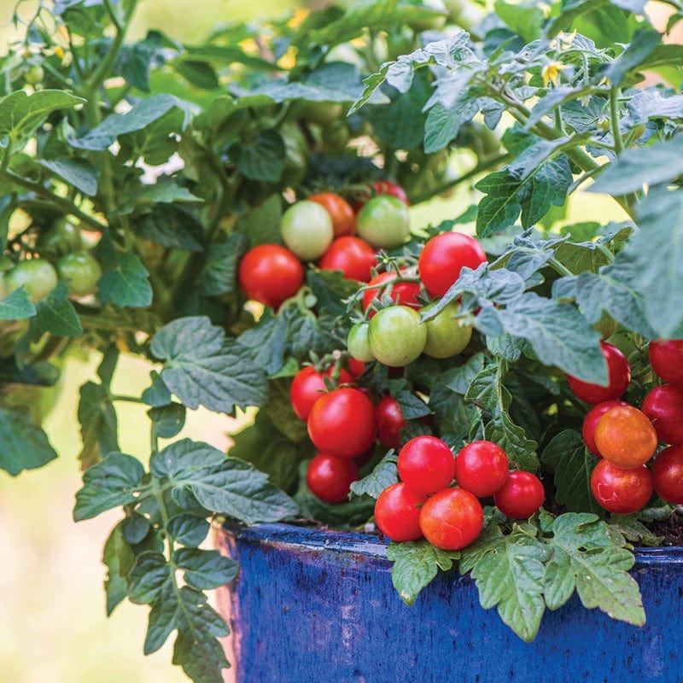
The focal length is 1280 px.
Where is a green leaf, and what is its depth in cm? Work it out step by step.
Position in the image: (509, 576)
Edge pixels: (487, 526), (534, 637)
Size in the image = sqrt((534 - 487)**2 + (637 - 526)**2) = 121 px
Physical size ~ 4.3 cm
Distance = focal length * physical size / size in the image = 1280 * 4.3 / 121 = 45.5 cm
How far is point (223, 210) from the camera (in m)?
0.68
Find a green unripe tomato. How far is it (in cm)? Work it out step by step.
Position in the image: (396, 335)
Edge pixels: (393, 366), (399, 306)
Size in the image = sqrt((399 - 393)**2 + (366 - 306)**2) = 60 px
Physical size ~ 2.5 cm
Distance = focal length * physical size / size in the image = 1280 * 2.5 / 60 = 53.3 cm
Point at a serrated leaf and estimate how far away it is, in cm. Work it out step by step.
Position in the image: (207, 366)
Edge pixels: (157, 332), (263, 403)
Size in the image = sqrt((263 - 157)**2 + (403 - 332)**2) = 128 px
Physical size ~ 5.9 cm
Distance = focal length * physical size / size in the image = 1280 * 5.9 / 128 = 59.0 cm
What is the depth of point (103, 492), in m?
0.56
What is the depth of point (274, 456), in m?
0.64
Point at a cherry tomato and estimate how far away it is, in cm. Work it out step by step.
Position in the image: (447, 260)
Edge pixels: (422, 282), (474, 238)
Size in the image = sqrt((474 - 422)**2 + (282 - 238)**2) = 68 px
Physical size ~ 2.8 cm
Distance = focal length * physical size / size in the image = 1280 * 2.8 / 68 = 52.7 cm
